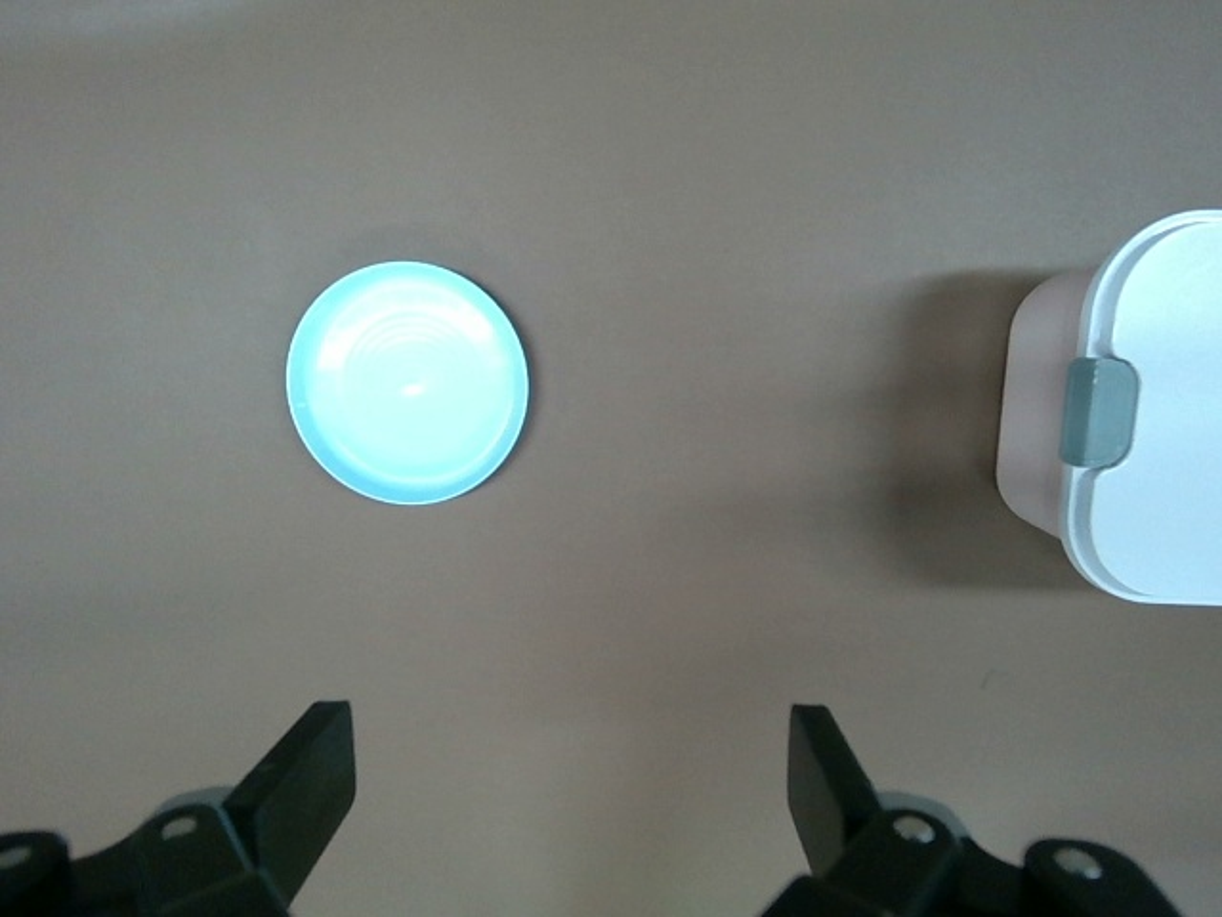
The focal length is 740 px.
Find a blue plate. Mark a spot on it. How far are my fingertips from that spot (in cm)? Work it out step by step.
Where the fingertips would meet: at (570, 746), depth ≈ 16.4 cm
Blue plate: at (409, 384), depth ≈ 57.1 cm
Forward = object depth - fingertip depth = 57.1 - 16.4 = 40.7 cm
Right of the fingertips ≈ -15.0 cm
Down from the fingertips ≈ -12.6 cm
Straight-line distance = √(forward² + right² + down²) = √(40.7² + (-15.0)² + (-12.6)²) = 45.2 cm
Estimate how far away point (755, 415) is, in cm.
58.5
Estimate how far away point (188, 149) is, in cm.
54.9
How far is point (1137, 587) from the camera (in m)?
0.450
